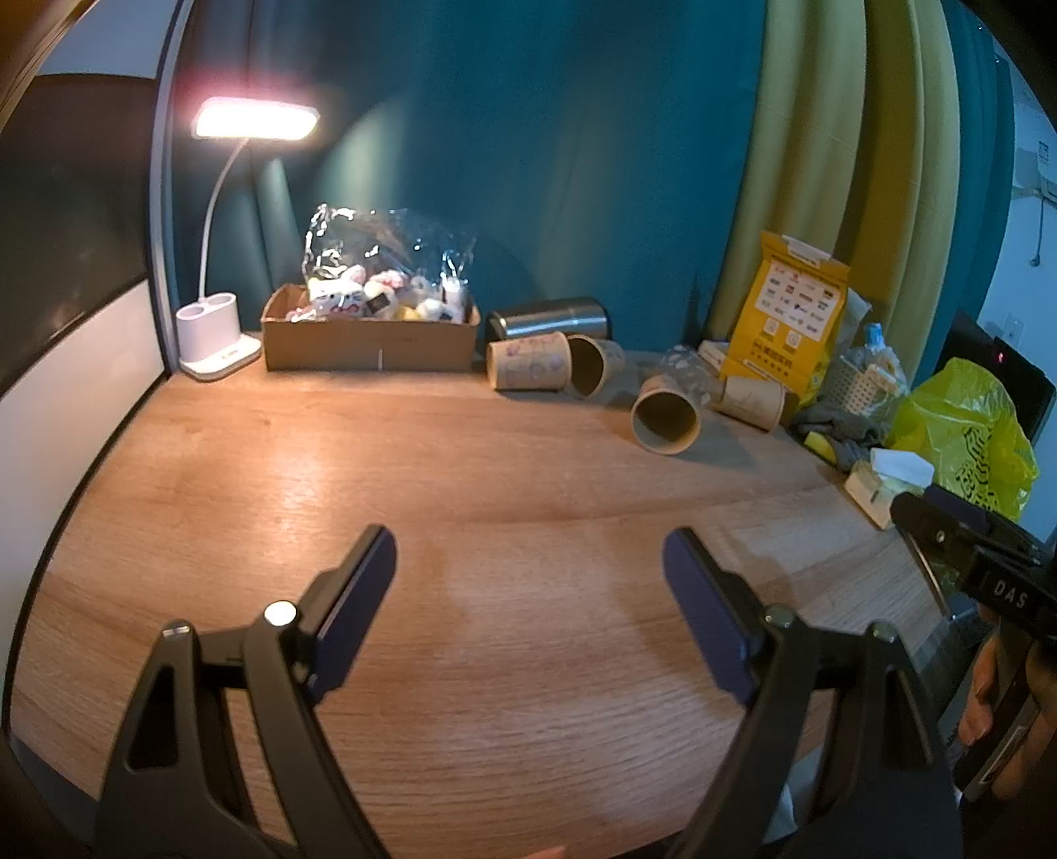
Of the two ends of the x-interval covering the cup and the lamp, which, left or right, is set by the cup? Right
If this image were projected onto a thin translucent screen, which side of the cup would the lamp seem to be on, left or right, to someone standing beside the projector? Left
